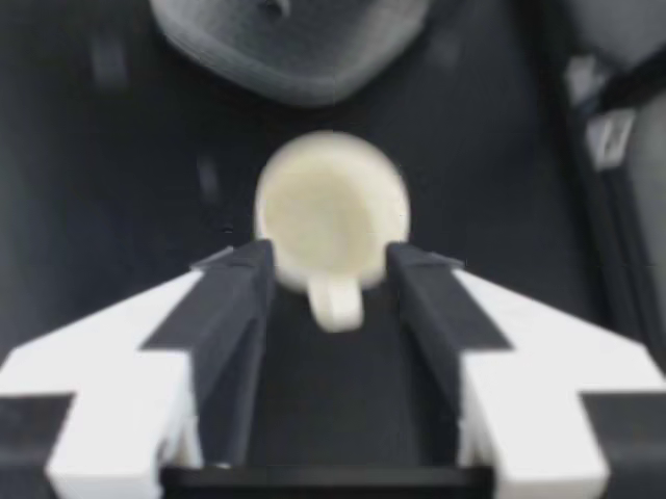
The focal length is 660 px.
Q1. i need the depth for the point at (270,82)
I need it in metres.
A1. Measured from the camera, the point at (270,82) is 0.411 m away.

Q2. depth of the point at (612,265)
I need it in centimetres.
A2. The range from the camera to the point at (612,265) is 47.1 cm.

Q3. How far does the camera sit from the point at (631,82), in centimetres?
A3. Along the camera's viewing axis, the point at (631,82) is 49.0 cm out.

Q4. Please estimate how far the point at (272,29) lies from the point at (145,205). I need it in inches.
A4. Measured in 3D, the distance from the point at (272,29) to the point at (145,205) is 5.3 in.

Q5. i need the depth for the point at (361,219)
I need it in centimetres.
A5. In camera coordinates, the point at (361,219) has a depth of 41.9 cm.

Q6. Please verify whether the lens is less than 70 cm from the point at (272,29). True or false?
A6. True

